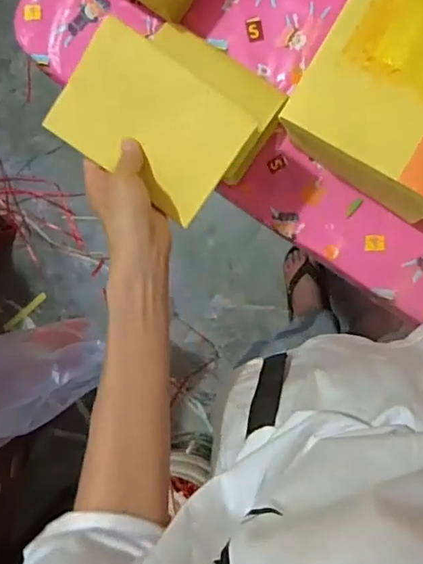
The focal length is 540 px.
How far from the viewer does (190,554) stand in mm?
323

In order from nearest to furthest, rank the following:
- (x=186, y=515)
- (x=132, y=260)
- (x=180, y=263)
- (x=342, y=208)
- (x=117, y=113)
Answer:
1. (x=186, y=515)
2. (x=132, y=260)
3. (x=117, y=113)
4. (x=342, y=208)
5. (x=180, y=263)

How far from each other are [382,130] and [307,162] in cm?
19.3

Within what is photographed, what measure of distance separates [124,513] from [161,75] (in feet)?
1.15

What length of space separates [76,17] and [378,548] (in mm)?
623

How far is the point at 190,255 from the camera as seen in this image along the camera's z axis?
1.37m

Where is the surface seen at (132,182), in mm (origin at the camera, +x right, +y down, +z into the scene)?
(-65, -83, 442)

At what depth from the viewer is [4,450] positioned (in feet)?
3.47

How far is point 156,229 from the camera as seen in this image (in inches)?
17.19

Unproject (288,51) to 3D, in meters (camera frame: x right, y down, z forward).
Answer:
(0.087, -0.264, 0.595)

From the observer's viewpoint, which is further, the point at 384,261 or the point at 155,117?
the point at 384,261

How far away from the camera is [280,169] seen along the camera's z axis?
61.3 cm

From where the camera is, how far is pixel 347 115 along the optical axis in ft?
1.39

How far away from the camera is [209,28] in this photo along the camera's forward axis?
0.61 m

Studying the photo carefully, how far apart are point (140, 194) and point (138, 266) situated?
2.35 inches

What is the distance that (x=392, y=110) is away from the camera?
0.42 m

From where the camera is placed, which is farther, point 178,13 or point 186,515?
point 178,13

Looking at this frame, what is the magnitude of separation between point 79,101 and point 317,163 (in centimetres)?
27.6

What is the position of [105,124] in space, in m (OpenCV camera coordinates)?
(-0.094, -0.141, 0.473)

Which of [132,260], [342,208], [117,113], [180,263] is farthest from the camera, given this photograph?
[180,263]

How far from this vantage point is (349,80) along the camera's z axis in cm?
42.2

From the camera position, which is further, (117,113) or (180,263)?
(180,263)

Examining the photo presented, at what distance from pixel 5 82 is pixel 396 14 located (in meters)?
1.24
